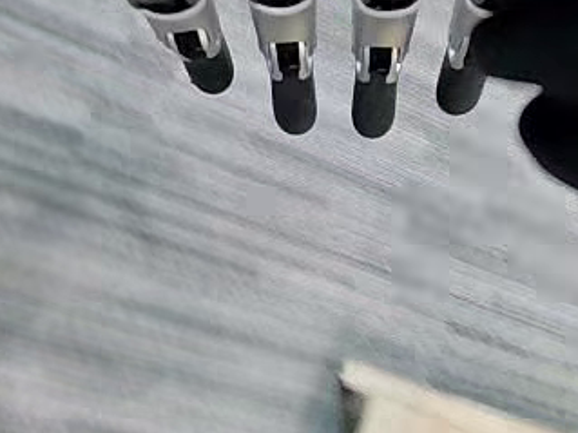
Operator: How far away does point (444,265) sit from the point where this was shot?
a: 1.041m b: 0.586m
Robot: b
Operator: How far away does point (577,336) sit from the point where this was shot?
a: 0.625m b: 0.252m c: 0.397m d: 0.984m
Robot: a
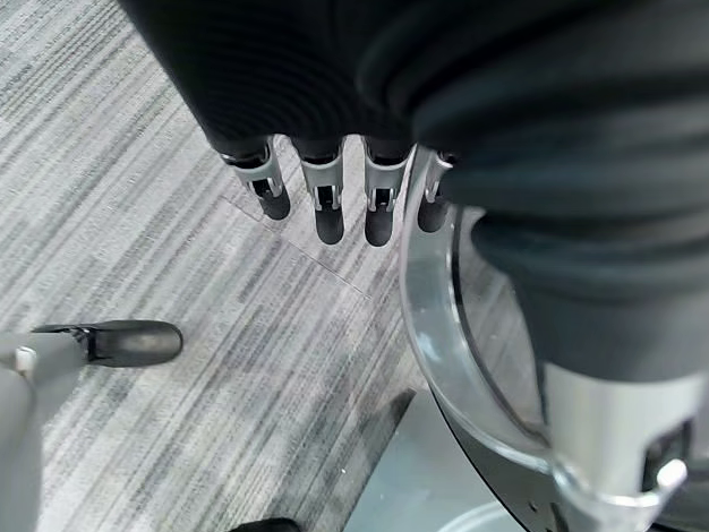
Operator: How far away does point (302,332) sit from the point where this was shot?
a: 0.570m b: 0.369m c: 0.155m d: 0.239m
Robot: a
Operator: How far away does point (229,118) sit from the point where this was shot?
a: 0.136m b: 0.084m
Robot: b
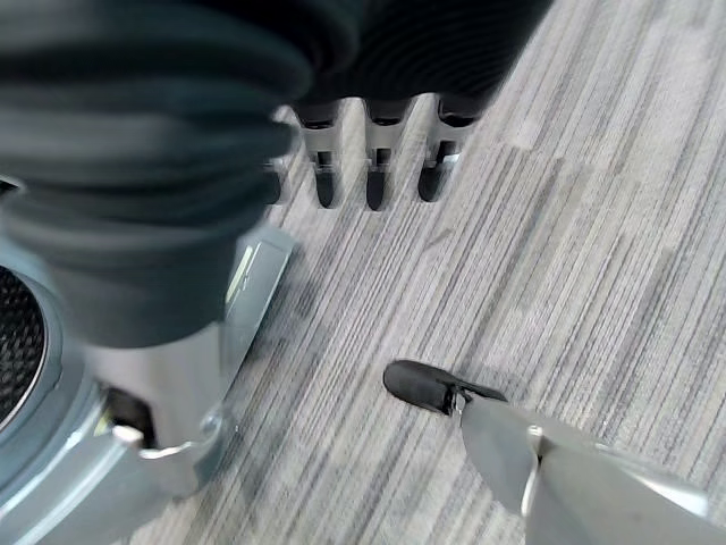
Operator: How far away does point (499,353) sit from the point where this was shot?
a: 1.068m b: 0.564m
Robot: b
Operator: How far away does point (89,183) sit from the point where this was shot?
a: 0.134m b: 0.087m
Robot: b
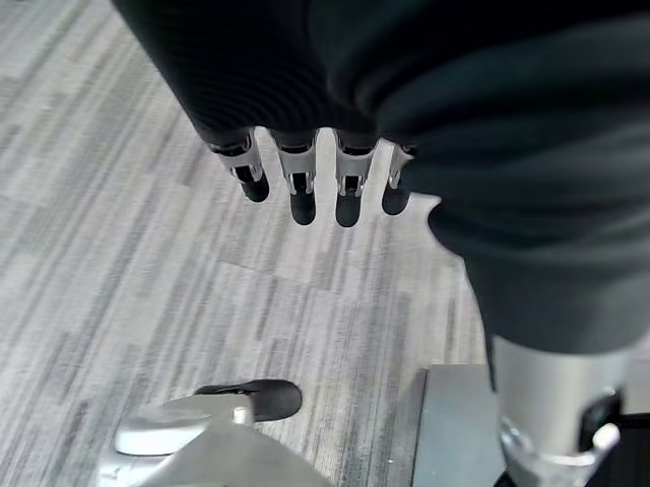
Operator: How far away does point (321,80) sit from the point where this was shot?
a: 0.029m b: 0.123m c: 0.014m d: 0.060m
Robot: d
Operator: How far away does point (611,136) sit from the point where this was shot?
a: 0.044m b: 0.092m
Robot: a
